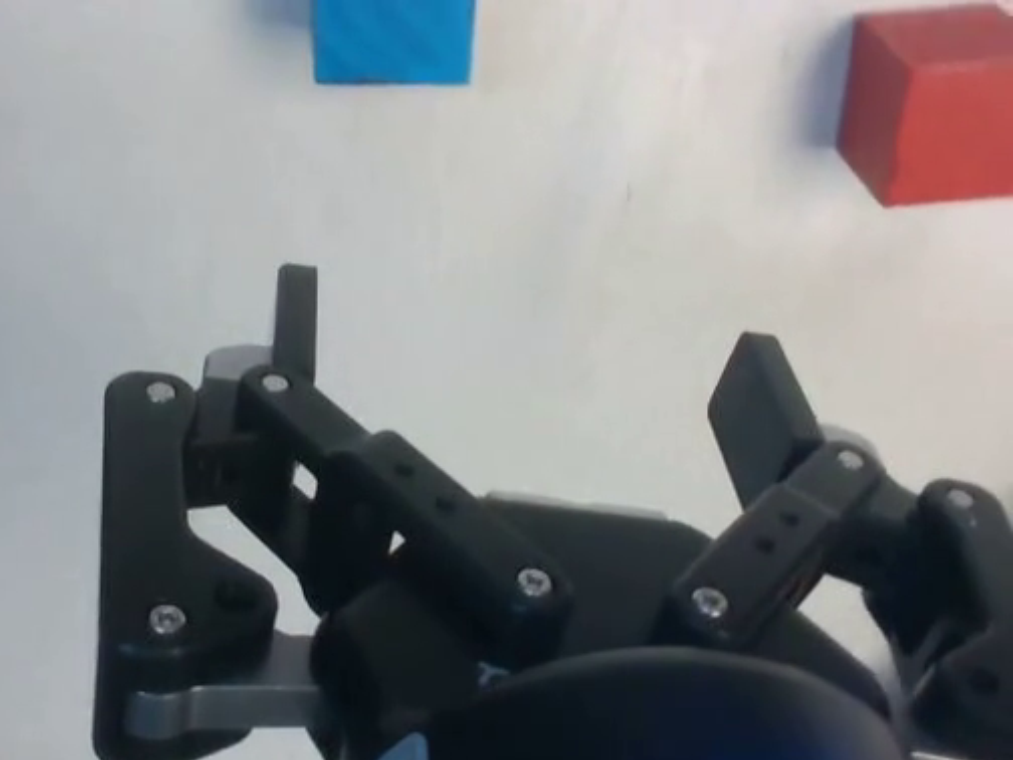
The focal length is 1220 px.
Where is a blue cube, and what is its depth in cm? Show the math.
Location: (396, 39)
Opposite edges: (314, 42), (473, 42)
Apparent size = 473 - 314 = 159 px
True size ≈ 4.8 cm
Distance from the camera = focal length × true size / apparent size = 1220 × 4.8 / 159 = 36.8 cm
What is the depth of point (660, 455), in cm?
54.9
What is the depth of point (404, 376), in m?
0.514
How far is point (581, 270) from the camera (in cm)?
48.6
